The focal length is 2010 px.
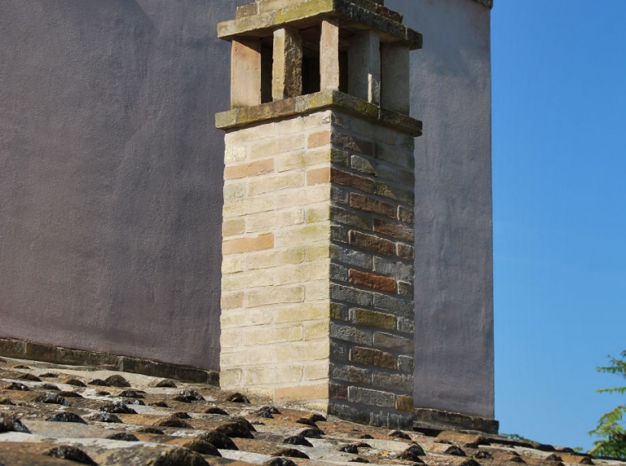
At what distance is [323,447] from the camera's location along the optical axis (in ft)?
24.3

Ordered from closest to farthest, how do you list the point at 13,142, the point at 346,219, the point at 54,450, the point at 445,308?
the point at 54,450 < the point at 346,219 < the point at 13,142 < the point at 445,308

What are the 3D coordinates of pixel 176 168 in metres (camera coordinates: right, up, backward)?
(-0.95, 0.45, -13.89)

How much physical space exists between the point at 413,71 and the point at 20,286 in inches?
248

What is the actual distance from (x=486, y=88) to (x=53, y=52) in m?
6.73

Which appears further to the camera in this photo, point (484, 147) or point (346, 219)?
point (484, 147)

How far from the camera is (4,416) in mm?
5835

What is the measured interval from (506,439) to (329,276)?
2516 millimetres

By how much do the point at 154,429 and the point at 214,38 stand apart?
326 inches

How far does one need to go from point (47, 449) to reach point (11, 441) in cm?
28

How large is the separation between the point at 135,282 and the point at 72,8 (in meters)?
1.83

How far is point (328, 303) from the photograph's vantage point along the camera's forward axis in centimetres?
984

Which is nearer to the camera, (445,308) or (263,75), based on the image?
(263,75)

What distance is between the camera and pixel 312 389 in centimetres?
976

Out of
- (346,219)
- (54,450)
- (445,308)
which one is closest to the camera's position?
(54,450)

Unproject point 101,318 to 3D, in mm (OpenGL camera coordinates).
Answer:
(-1346, -545, -12808)

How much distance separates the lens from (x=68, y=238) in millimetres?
12634

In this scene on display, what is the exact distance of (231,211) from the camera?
10834 mm

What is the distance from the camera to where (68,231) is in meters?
12.6

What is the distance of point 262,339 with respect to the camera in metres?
10.3

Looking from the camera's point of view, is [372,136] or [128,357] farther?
[128,357]

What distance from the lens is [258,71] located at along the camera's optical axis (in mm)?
11162

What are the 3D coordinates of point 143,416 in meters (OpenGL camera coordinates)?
(-0.62, -0.67, -7.33)
